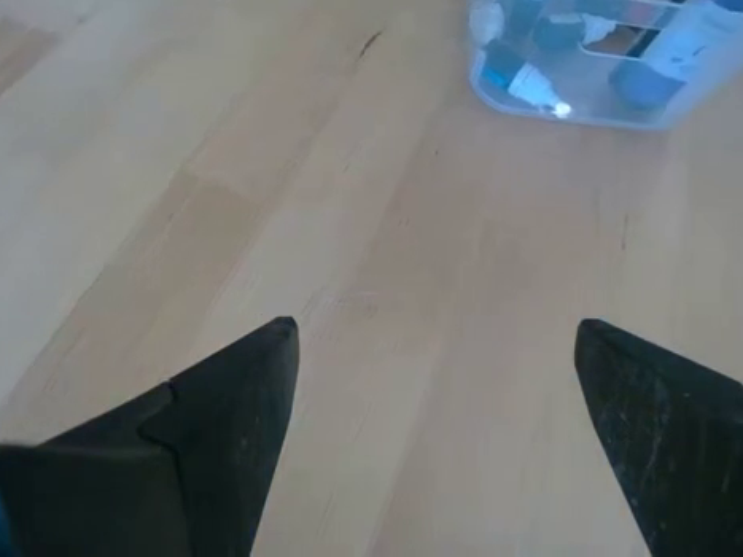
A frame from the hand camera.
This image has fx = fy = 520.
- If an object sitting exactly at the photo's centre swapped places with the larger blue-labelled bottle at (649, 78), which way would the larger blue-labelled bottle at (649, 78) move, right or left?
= left
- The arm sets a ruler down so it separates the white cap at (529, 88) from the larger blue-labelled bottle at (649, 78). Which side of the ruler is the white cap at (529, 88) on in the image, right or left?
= left
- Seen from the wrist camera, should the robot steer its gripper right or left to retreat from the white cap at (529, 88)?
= left
